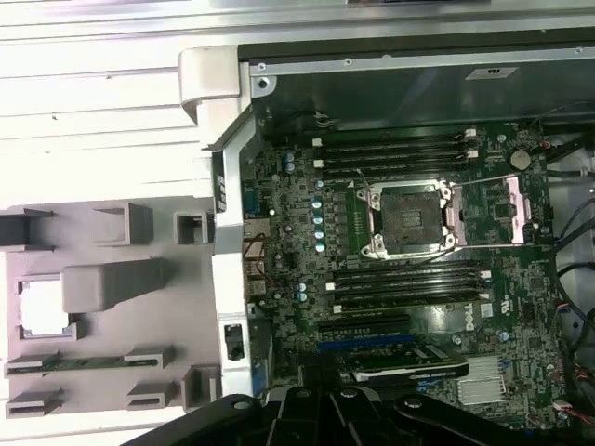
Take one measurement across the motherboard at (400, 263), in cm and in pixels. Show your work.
Actual size ≈ 23.4 cm
Opposite edges: (394, 129), (407, 385)
Apparent size = √((407 - 394)² + (385 - 129)²) = 256 px
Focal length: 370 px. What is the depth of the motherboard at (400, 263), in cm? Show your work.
Depth = focal length × actual size / apparent size = 370 × 23.4 / 256 = 33.8 cm
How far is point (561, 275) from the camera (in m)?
0.367
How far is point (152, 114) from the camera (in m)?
0.377
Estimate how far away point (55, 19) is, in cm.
37.9
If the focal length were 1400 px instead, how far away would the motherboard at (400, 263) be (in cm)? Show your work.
Depth = focal length × actual size / apparent size = 1400 × 23.4 / 256 = 128.0 cm
